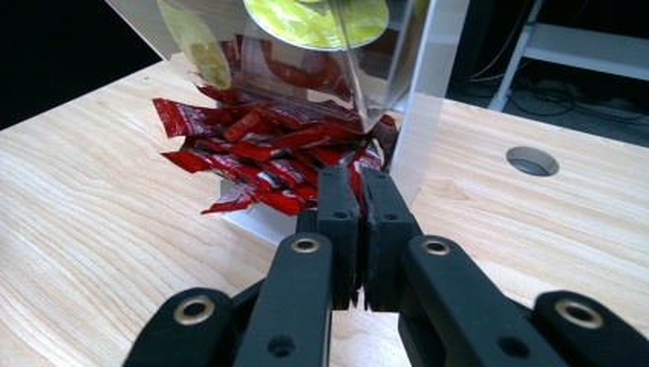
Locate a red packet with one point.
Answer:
(365,162)

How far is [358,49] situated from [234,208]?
0.095m

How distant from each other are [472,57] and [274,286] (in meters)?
1.603

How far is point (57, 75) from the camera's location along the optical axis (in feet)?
2.802

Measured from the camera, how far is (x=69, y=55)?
0.866 metres

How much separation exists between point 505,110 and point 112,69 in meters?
1.637

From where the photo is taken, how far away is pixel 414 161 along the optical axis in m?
0.234

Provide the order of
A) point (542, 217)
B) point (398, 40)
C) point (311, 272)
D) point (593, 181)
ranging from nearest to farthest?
point (311, 272) < point (398, 40) < point (542, 217) < point (593, 181)

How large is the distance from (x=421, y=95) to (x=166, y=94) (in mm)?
395

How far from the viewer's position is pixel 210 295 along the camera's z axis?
62 millimetres

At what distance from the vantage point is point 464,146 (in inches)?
14.22

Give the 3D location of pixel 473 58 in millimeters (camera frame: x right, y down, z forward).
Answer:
(645, -539, 1415)

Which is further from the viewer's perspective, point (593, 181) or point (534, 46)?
point (534, 46)

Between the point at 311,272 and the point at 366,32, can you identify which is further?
the point at 366,32

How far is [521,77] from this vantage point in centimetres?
182.6

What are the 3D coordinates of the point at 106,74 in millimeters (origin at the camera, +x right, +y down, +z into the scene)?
(-626, -319, 952)

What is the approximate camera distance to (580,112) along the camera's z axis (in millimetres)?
1596

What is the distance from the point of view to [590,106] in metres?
1.634
